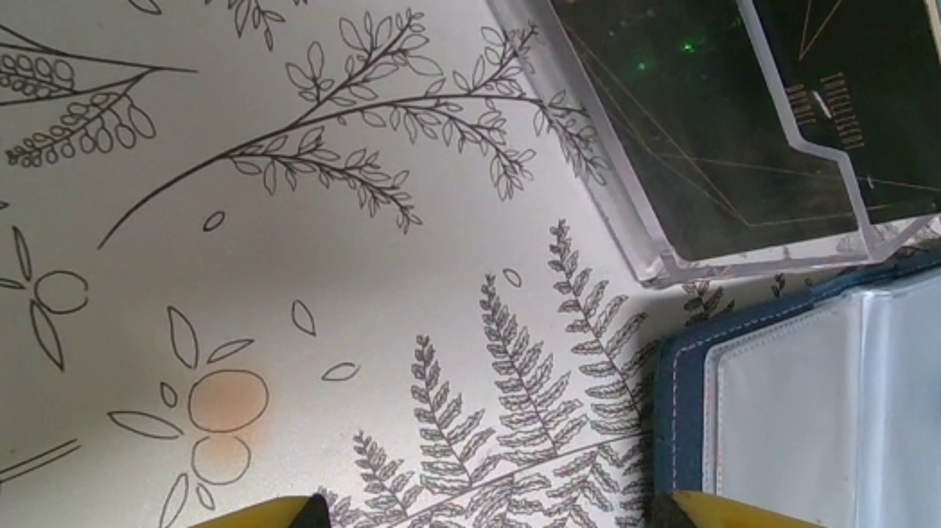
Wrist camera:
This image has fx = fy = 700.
What lateral correction lines the TCP up with the dark credit card located at 661,52?
3.0 cm to the right

Approach-axis distance from fingertips to the dark credit card located at 661,52, please.
5.6 cm

What's the gripper-frame vertical offset between the gripper's line and the dark credit card located at 661,52?
5.3 cm up

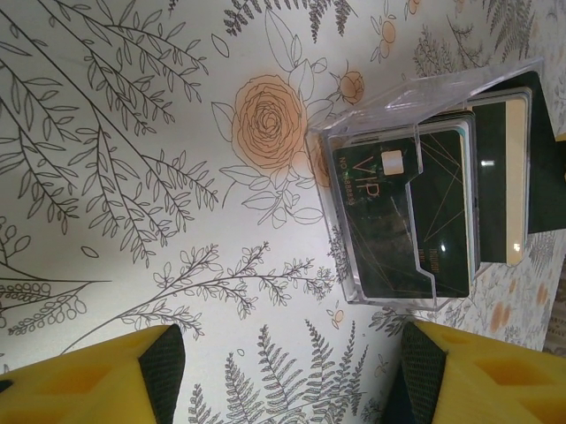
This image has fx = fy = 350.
What lateral correction lines the TCP up with the dark green VIP card located at 416,221?
5.6 cm to the right

Approach-axis distance from fingertips to the dark green VIP card located at 416,221, please.
6.6 cm

What's the gripper-frame vertical offset between the gripper's line and the dark green VIP card located at 416,221?
0.2 cm up

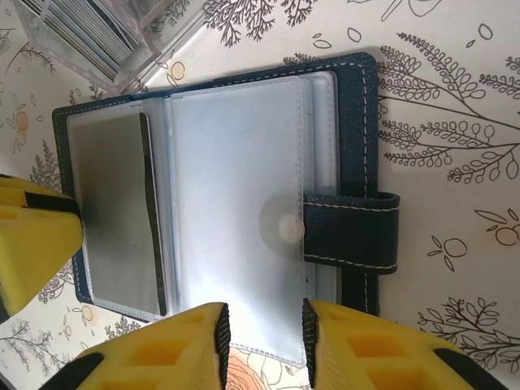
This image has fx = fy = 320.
What lateral correction lines the TCP up with the snap strap located at 353,231?
2.5 cm to the right

Approach-axis distance from fingertips to the snap strap located at 353,231, please.
0.7 cm

What's the gripper-frame vertical offset between the gripper's line and the snap strap located at 353,231?
2.4 cm up

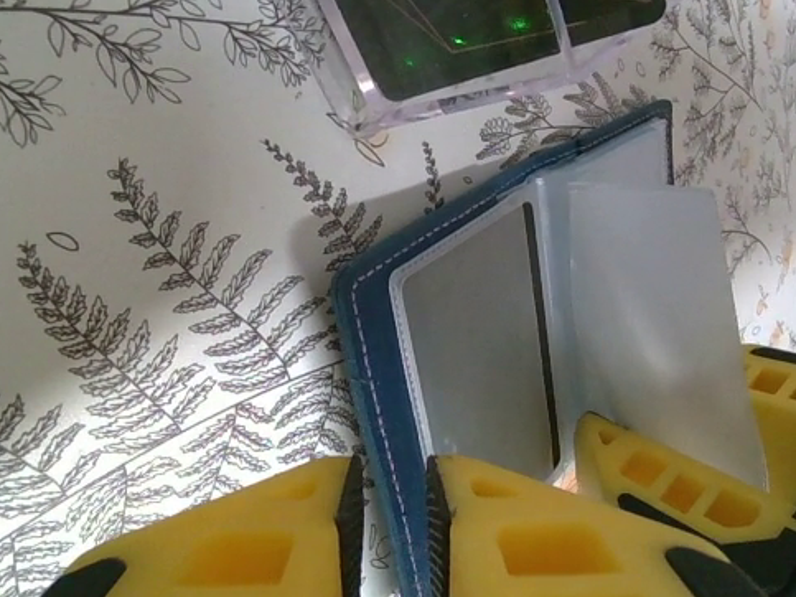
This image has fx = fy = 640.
What lateral correction lines the TCP up with the frosted plastic sleeve located at 641,266?
6.7 cm to the right

Approach-axis distance from fingertips to the frosted plastic sleeve located at 641,266, please.
8.3 cm

